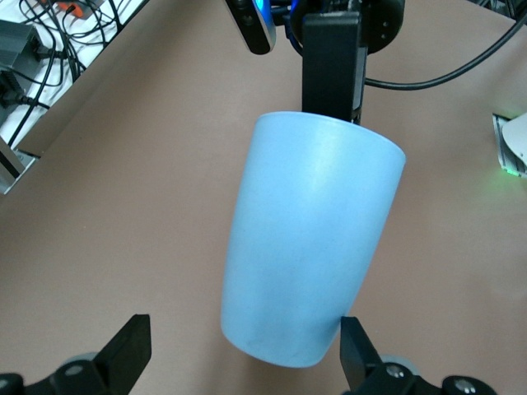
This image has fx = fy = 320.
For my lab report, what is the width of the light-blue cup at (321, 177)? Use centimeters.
The light-blue cup at (321, 177) is roughly 6.9 cm across.

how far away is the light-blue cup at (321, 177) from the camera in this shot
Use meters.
The range from the camera to the light-blue cup at (321, 177) is 0.134 m.

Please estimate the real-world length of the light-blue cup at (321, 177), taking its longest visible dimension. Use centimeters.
Along its longest axis, the light-blue cup at (321, 177) measures 11.4 cm.

